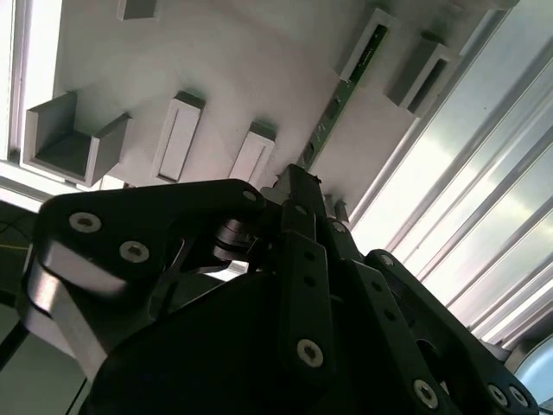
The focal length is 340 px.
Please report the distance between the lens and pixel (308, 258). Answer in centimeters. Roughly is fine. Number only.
10
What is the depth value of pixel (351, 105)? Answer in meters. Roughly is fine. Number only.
0.20
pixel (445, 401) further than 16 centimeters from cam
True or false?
false
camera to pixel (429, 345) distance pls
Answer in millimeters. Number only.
100
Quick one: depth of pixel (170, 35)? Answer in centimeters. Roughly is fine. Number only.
19
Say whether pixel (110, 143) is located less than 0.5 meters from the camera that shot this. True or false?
true
